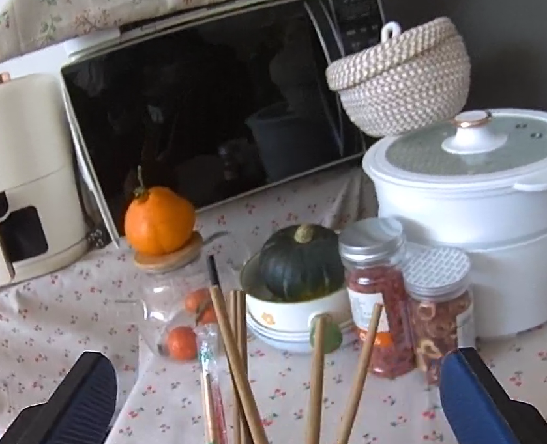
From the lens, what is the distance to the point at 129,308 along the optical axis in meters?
0.702

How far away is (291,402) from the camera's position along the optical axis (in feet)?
1.478

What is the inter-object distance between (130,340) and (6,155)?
0.332m

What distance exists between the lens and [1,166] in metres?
0.601

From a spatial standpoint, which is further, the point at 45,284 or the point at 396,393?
the point at 45,284

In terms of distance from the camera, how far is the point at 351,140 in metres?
0.695

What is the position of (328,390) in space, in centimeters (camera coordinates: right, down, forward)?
(5.4, 16.5, 45.2)

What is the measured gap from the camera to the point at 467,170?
0.400 meters

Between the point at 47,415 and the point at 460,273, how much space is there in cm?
34.9

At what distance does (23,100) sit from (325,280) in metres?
0.484

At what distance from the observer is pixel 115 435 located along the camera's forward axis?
1.484ft

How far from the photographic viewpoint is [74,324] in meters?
0.674

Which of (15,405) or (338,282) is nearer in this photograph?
(338,282)

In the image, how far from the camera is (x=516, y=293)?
0.403 meters

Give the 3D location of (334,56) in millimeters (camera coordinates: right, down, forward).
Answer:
(82, -223, 624)

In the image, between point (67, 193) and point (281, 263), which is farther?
point (67, 193)

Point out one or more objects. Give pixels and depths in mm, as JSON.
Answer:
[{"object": "white pot", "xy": [481, 197], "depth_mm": 371}]

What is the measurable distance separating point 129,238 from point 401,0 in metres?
0.711
